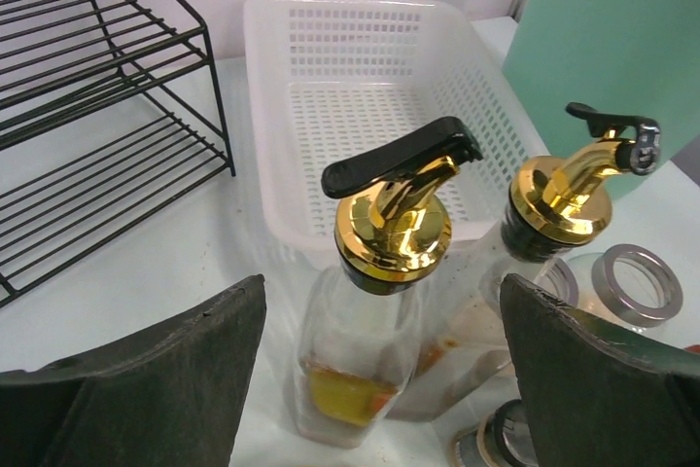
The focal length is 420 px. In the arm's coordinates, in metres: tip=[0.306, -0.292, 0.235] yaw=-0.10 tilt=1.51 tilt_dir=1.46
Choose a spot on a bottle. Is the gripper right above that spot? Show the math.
Bottle: pixel (359, 344)
Spot straight below the gripper: (382, 287)
Offset right in the image ≈ -0.004 m
Offset up in the image ≈ -0.009 m
Image right, in the arm's axes = (cos(yaw), sin(yaw)) = (cos(-0.10), sin(-0.10)) = (0.995, -0.100)
Image up, in the arm's axes = (-sin(yaw), cos(yaw)) = (0.100, 0.995)
Move = offset right * image right + offset up * image up = -0.004 * (0.995, -0.100) + (-0.009) * (0.100, 0.995) = (-0.005, -0.009) m
New position = tip + move = (0.306, -0.292) + (-0.005, -0.009) = (0.301, -0.301) m
Length of the move = sqrt((-0.005)^2 + (-0.009)^2) = 0.010 m
Lined up (within 0.02 m)? 0.010 < 0.02, so yes
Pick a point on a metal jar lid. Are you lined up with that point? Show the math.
Metal jar lid: pixel (643, 315)
Spot straight below the gripper: (382, 287)
Offset right in the image ≈ 0.222 m
Offset up in the image ≈ 0.063 m (measured in the arm's xy plane; from this camera angle, the point appears below the landing spot)
Image right, in the arm's axes = (cos(yaw), sin(yaw)) = (cos(-0.10), sin(-0.10)) = (0.995, -0.100)
Image up, in the arm's axes = (-sin(yaw), cos(yaw)) = (0.100, 0.995)
Move = offset right * image right + offset up * image up = 0.222 * (0.995, -0.100) + 0.063 * (0.100, 0.995) = (0.227, 0.040) m
New position = tip + move = (0.306, -0.292) + (0.227, 0.040) = (0.533, -0.252) m
Length of the move = sqrt(0.227^2 + 0.040^2) = 0.230 m
Lined up (within 0.02 m)? 0.230 >= 0.02, so no
